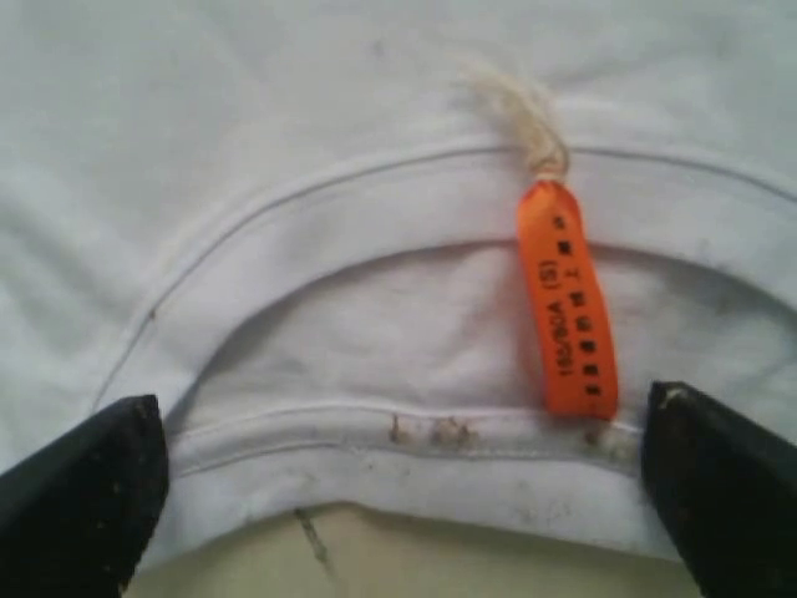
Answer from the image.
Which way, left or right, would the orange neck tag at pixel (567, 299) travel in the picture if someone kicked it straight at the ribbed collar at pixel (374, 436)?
Left

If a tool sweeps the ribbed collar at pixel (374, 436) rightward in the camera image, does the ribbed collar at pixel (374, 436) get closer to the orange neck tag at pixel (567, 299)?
Yes

